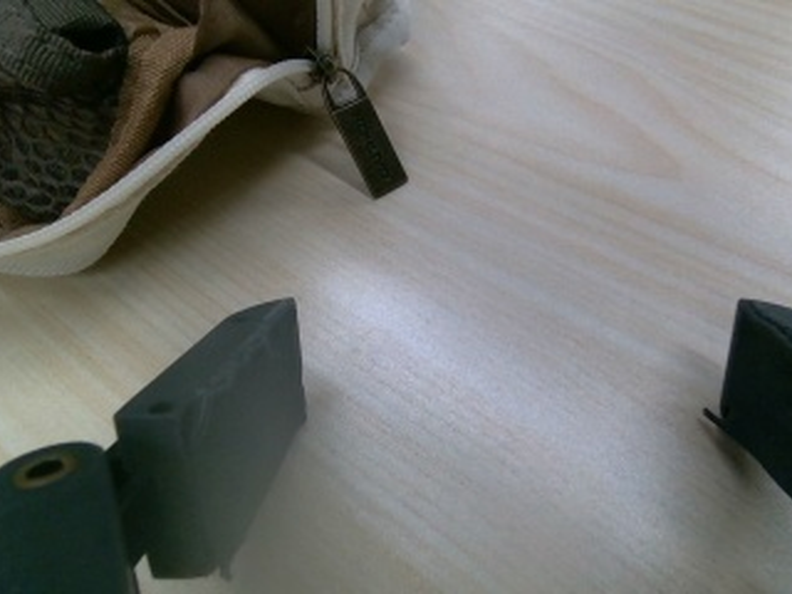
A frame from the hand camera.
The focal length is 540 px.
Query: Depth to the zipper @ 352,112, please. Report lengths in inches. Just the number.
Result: 4.8
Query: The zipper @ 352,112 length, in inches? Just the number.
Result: 1.3
